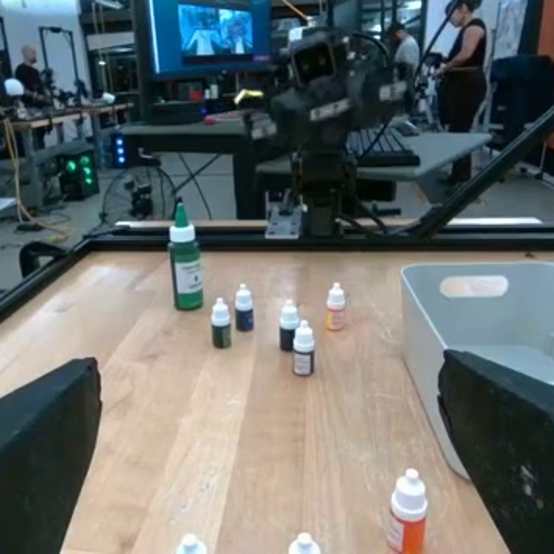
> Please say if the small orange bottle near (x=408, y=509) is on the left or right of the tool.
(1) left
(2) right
(2)
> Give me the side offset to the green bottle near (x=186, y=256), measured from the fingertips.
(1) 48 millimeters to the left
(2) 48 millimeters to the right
(1)
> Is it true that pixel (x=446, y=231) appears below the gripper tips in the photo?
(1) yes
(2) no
(2)
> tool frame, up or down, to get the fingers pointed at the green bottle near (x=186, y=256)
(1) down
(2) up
(1)
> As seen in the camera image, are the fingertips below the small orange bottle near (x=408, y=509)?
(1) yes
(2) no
(2)
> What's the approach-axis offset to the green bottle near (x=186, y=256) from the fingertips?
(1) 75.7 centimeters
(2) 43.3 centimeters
(2)
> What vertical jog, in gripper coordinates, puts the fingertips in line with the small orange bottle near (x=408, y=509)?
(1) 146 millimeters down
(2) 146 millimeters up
(1)
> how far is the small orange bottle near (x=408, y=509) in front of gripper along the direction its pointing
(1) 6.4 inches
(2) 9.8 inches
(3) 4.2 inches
(3)
